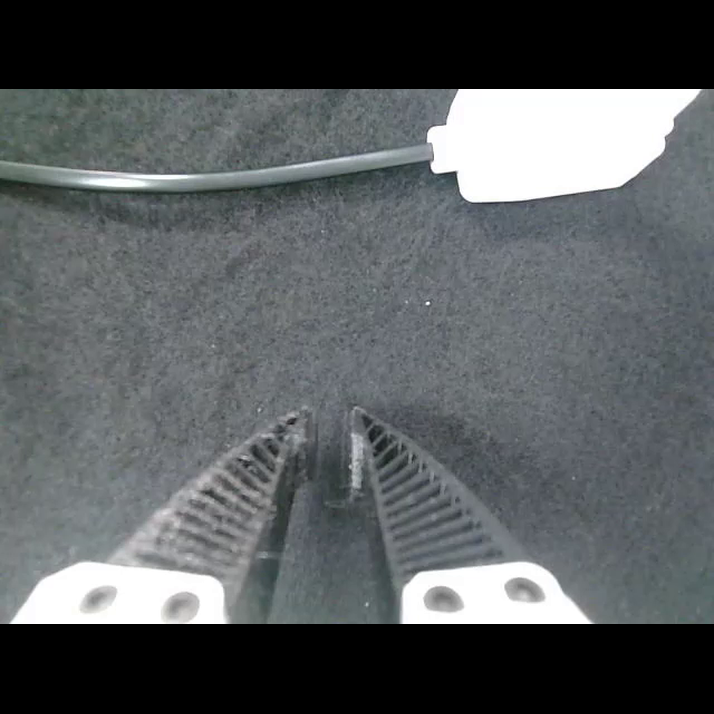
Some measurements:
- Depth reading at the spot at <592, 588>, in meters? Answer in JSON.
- {"answer_m": 0.158}
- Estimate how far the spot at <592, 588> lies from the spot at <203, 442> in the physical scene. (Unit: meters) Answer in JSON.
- {"answer_m": 0.127}
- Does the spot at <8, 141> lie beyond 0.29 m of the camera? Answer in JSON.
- {"answer": false}
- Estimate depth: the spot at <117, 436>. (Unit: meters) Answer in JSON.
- {"answer_m": 0.136}
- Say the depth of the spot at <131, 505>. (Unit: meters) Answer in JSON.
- {"answer_m": 0.134}
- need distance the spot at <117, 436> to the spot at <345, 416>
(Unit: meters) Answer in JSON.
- {"answer_m": 0.061}
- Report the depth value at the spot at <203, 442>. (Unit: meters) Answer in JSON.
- {"answer_m": 0.137}
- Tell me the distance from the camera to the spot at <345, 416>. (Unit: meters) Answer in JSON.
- {"answer_m": 0.143}
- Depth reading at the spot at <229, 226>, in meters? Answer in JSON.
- {"answer_m": 0.144}
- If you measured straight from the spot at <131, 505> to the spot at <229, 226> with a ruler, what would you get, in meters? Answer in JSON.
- {"answer_m": 0.081}
